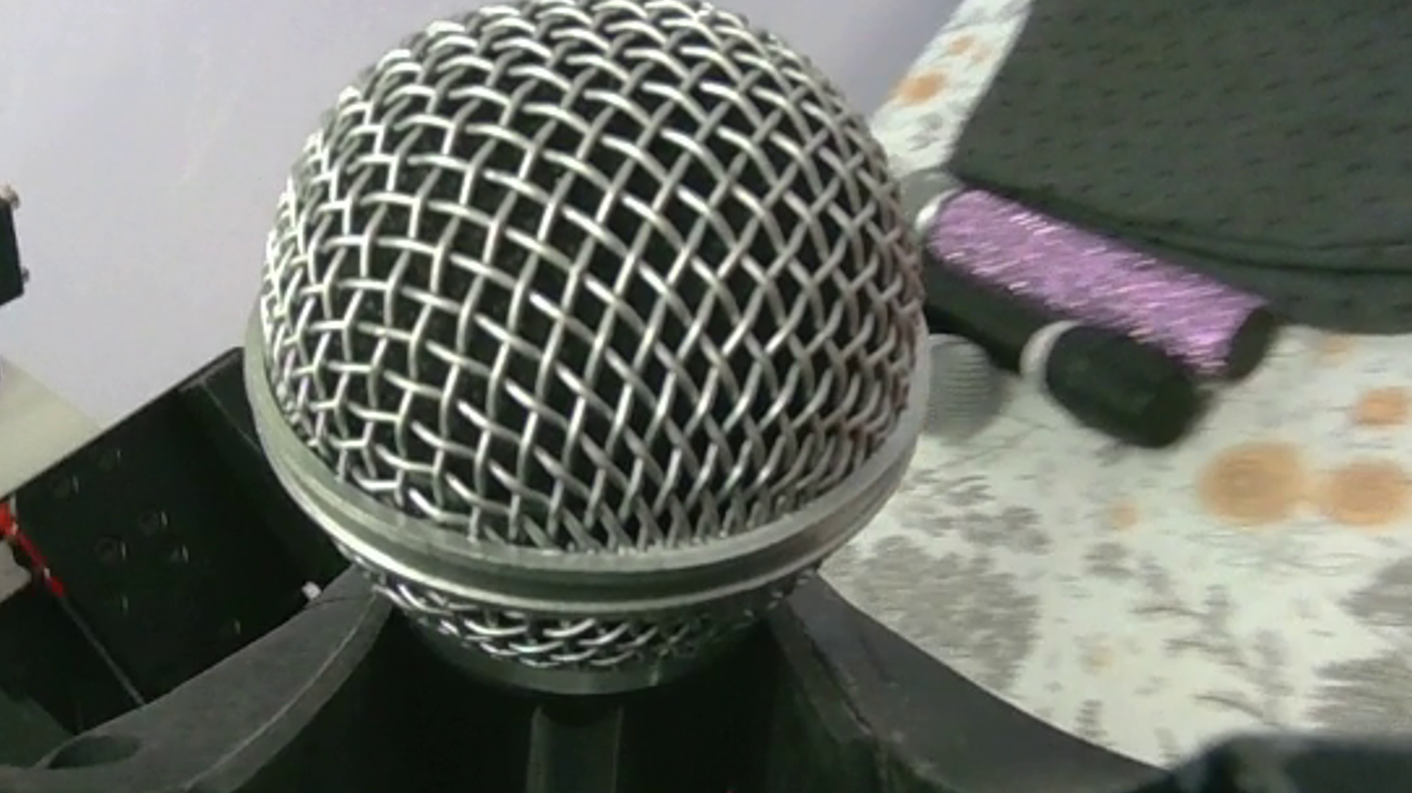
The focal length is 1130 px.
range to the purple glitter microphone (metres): 0.566
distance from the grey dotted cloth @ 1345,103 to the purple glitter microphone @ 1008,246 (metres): 0.157
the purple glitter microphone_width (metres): 0.042
